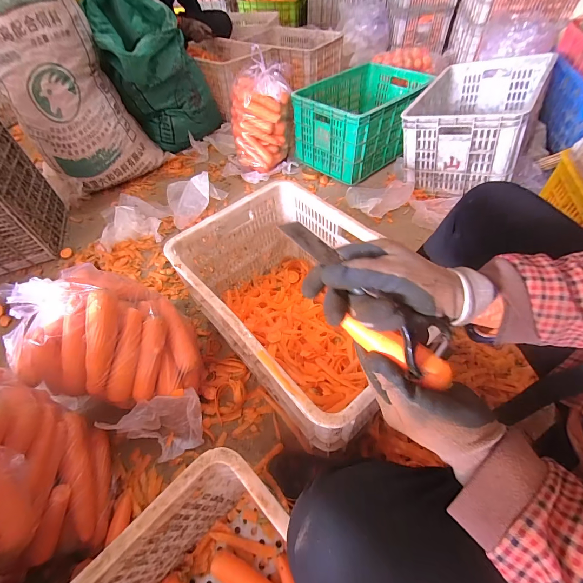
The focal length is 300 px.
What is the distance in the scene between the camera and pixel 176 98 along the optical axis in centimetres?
128.1

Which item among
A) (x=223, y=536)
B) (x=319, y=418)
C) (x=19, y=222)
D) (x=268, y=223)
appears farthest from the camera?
(x=19, y=222)

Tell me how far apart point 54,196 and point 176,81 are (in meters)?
0.663

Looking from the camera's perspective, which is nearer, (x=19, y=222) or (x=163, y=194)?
(x=19, y=222)

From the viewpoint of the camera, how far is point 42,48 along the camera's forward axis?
3.083 feet

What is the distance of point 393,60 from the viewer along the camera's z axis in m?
1.477

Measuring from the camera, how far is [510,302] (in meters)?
0.284

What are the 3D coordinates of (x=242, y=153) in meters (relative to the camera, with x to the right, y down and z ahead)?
(-0.200, -0.565, 1.240)

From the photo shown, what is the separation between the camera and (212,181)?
128.2 centimetres

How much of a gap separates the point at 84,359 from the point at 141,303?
15.3 centimetres

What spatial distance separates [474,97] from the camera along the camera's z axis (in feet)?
3.991

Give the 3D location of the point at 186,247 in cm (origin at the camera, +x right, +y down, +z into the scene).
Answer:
(-24.0, -10.0, 69.6)

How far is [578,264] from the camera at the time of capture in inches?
11.59

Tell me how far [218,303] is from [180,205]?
2.326 feet

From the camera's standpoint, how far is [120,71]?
3.684 feet

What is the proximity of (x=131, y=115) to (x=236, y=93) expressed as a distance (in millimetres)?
508

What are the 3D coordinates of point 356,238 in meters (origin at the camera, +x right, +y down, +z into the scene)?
(0.144, -0.116, 0.668)

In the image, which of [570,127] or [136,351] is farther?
[570,127]

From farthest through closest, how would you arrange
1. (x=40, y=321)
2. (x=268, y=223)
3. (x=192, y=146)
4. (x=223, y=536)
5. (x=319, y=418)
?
(x=192, y=146), (x=268, y=223), (x=40, y=321), (x=223, y=536), (x=319, y=418)

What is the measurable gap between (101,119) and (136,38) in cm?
44.8

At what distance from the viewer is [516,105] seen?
45.52 inches

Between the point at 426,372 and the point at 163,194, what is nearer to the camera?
the point at 426,372

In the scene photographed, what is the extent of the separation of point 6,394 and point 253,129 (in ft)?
3.538
